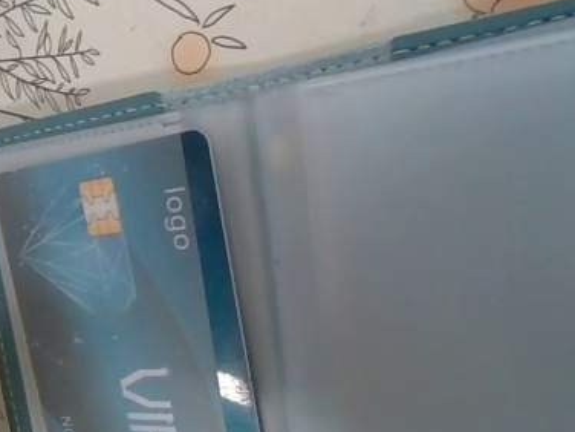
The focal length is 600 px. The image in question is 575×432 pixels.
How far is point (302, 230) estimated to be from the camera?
0.104 meters

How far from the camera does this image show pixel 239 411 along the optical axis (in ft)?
0.369

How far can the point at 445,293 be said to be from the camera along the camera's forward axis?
96 millimetres

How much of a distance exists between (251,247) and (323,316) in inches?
0.69

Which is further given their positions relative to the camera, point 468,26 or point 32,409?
point 32,409

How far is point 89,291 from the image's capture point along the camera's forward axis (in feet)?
0.392

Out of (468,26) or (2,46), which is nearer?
(468,26)

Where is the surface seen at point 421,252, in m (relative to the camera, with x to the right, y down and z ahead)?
(0.021, 0.006, 0.097)

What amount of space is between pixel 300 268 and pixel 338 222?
0.034 ft

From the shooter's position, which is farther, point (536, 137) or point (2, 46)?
point (2, 46)

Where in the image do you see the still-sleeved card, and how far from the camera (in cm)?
(127,331), 11.7 cm

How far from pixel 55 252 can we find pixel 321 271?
5.7 cm

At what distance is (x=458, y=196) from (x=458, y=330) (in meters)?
0.021

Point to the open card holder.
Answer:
[479, 209]

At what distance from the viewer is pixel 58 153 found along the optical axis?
12.0cm

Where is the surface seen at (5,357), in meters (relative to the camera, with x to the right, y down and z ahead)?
(-0.066, 0.033, 0.133)

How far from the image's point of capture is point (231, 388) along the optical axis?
11.2 centimetres

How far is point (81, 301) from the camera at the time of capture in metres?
0.120

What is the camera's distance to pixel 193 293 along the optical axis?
112 millimetres
